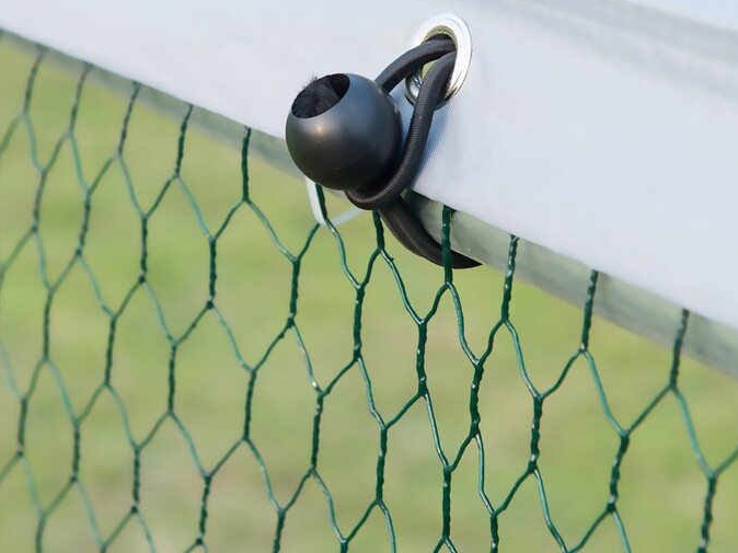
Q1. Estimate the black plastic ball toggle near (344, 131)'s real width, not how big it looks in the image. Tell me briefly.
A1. 2.8cm, roughly.

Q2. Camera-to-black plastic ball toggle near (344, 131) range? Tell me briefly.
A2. Roughly 55.8cm.

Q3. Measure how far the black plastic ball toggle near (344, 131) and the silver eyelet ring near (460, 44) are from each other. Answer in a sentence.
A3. That's roughly 3.5cm.

